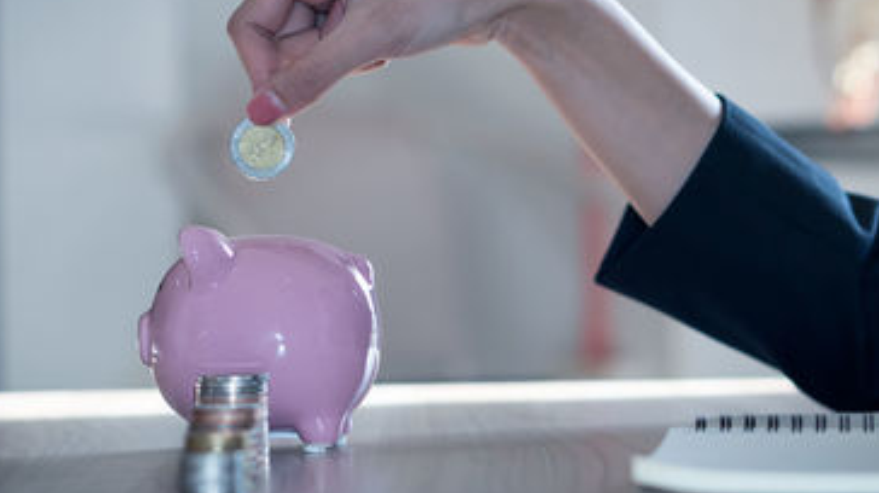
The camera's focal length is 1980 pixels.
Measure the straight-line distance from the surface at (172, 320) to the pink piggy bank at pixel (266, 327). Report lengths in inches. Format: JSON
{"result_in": 1.5}
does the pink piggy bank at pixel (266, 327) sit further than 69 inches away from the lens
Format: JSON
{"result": false}
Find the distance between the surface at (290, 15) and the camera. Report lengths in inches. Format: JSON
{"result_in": 34.7}
